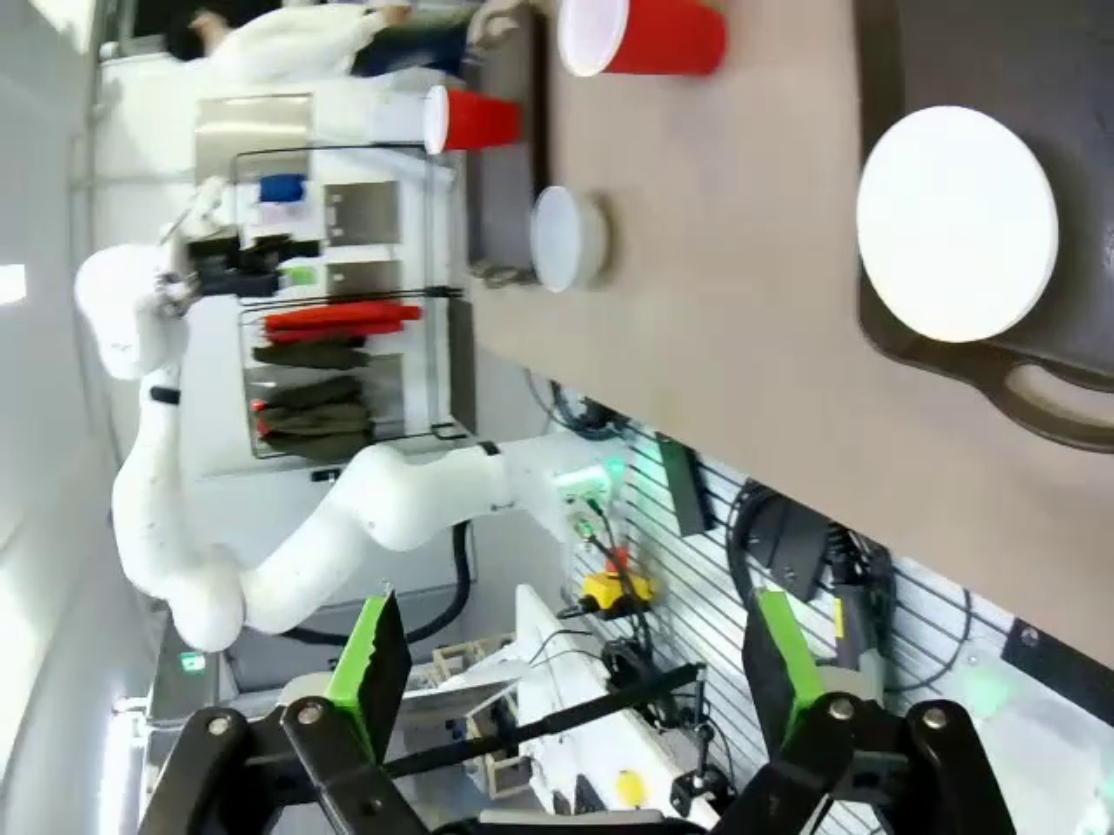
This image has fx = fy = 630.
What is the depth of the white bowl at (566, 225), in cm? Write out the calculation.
True size ~ 10.0 cm
Edge pixels: (570, 190), (570, 286)
Size in the image = 286 - 190 = 96 px
Distance = focal length * true size / size in the image = 630 * 10.0 / 96 = 65.6 cm
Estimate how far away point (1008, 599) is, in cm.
28.9
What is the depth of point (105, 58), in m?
2.863
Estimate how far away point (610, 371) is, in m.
0.685
